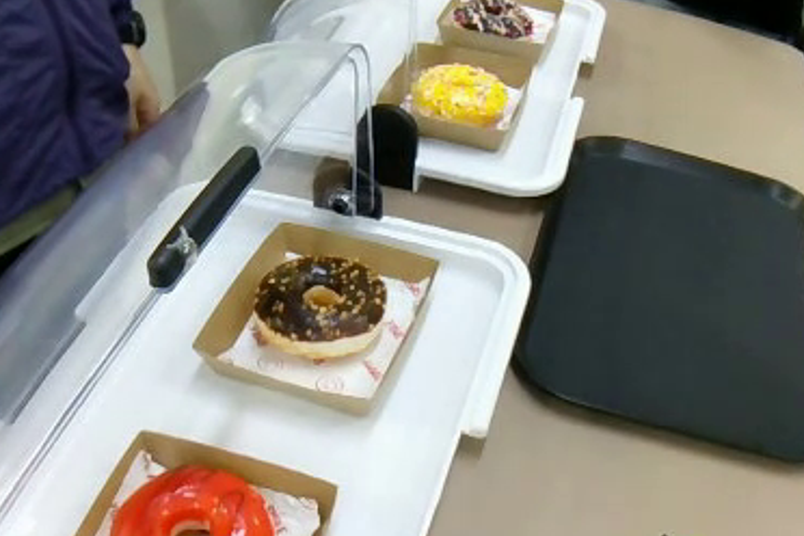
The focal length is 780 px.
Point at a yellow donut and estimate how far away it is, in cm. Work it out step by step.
Location: (461, 94)
Edge pixels: (413, 95), (506, 95)
Size in the image = 506 - 413 = 93 px
Actual size ~ 9.2 cm
Depth = focal length * actual size / size in the image = 780 * 9.2 / 93 = 77.2 cm
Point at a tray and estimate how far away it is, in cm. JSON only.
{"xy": [681, 316], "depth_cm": 58.7}
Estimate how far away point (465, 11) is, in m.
0.859
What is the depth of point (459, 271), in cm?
59.9
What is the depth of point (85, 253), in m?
0.351
